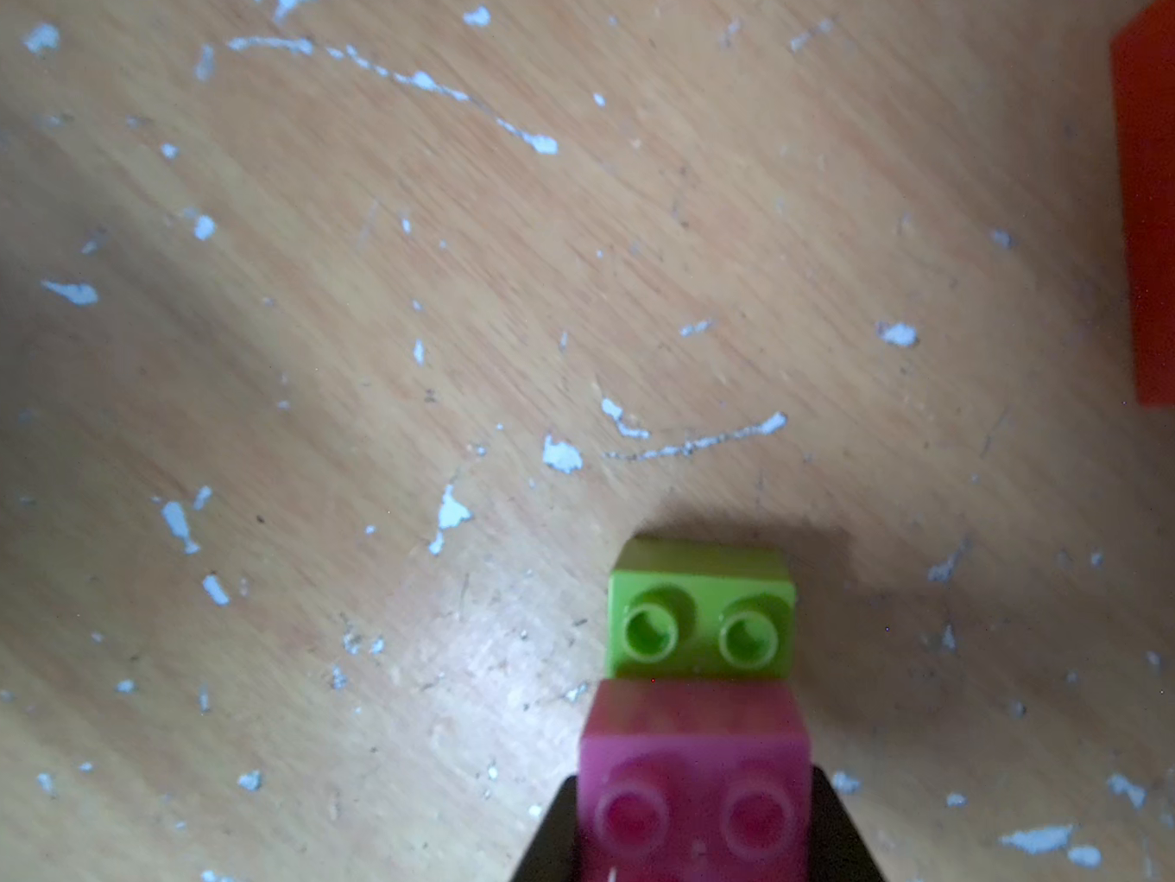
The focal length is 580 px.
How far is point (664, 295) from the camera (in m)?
0.114
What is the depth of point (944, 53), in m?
0.109
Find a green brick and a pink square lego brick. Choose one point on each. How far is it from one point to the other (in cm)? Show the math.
Green brick: at (701, 601), depth ≈ 9.3 cm
Pink square lego brick: at (695, 785), depth ≈ 7.6 cm
Gap across the image ≈ 1.9 cm
Depth gap = 9.3 − 7.6 = 1.7 cm
Straight-line distance = √(gap across the image² + depth gap²) = √(1.9² + 1.7²) = 2.5 cm
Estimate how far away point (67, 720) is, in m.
0.128
